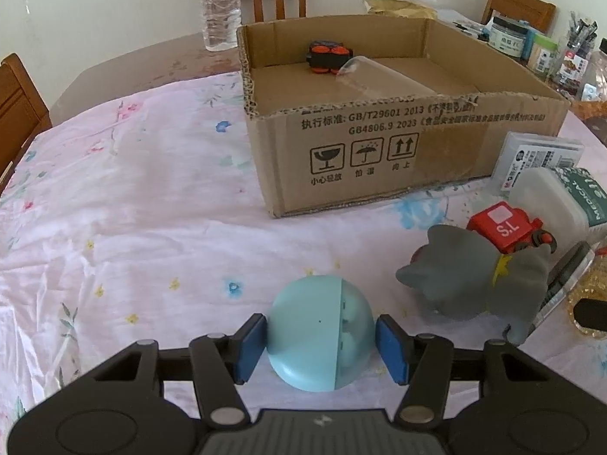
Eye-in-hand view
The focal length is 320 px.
choose left or right: which way must the grey soft toy move to be horizontally centred in the image?
A: left
B: right

A

Is a finger opening of 30 mm too small for the light blue rounded case near (320, 347)?
A: No
B: Yes

B

In the wrist camera's frame, what's the left/right, up/down and forward/back translation from the light blue rounded case near (320, 347) to the cardboard box near (310, 127)?
A: left 5 mm, down 103 mm and forward 26 mm
B: left 5 mm, up 103 mm and forward 26 mm

B

In screen terms, is the grey soft toy up or down from the light blue rounded case near (320, 347)?
A: down
B: up

B

